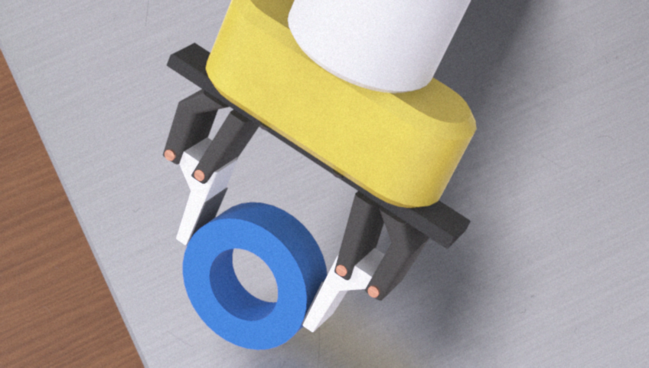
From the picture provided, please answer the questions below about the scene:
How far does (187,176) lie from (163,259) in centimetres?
17.9

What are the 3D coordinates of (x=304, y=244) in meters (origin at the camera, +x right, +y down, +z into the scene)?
(-0.008, 0.024, 0.598)

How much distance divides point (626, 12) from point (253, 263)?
24.7 cm

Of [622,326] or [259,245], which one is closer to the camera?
[259,245]

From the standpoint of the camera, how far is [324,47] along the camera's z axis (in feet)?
1.730

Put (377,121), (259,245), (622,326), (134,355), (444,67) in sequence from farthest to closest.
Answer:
(134,355)
(444,67)
(622,326)
(259,245)
(377,121)

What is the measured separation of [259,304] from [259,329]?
0.017m

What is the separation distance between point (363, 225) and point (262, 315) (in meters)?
0.073

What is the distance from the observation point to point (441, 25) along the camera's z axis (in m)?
0.524

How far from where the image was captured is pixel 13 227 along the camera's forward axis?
1.616 metres

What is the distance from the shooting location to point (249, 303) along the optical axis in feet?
2.045

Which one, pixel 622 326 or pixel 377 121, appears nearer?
pixel 377 121

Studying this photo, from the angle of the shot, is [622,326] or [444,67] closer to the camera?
[622,326]

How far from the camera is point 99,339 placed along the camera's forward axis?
157.2 cm

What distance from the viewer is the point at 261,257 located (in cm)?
59.6

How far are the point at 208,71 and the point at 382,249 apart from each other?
0.743 ft

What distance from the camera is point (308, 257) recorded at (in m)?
0.597

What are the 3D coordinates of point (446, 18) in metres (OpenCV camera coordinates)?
(0.043, -0.058, 0.522)

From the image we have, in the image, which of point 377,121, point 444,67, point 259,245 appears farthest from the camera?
point 444,67

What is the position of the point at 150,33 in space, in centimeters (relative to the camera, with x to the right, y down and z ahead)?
(-9.5, -8.2, 81.6)

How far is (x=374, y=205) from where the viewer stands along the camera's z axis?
56.5cm

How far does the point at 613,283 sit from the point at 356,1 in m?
0.305

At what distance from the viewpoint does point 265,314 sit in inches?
24.07
